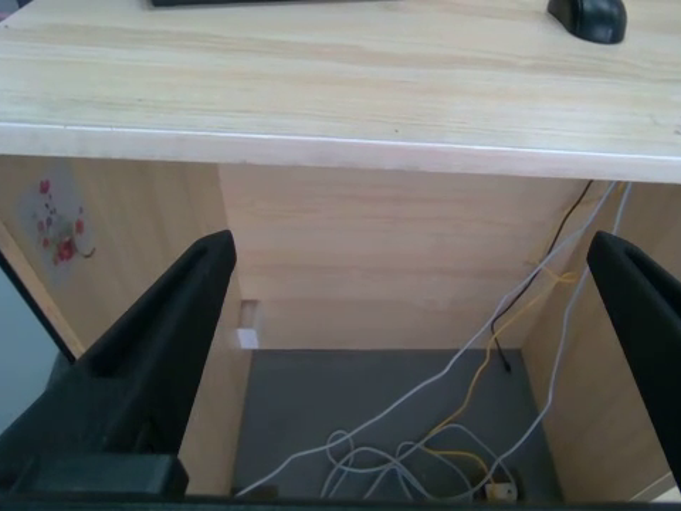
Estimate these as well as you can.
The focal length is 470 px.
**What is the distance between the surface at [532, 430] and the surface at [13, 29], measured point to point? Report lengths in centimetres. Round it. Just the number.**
122

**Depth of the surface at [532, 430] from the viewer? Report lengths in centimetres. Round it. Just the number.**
114

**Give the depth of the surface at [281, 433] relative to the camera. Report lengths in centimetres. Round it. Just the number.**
115

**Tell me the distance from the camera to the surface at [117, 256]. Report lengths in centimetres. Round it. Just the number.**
48

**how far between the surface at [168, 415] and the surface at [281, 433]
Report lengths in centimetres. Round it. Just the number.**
113

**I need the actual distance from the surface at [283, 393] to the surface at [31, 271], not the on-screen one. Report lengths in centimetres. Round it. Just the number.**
93

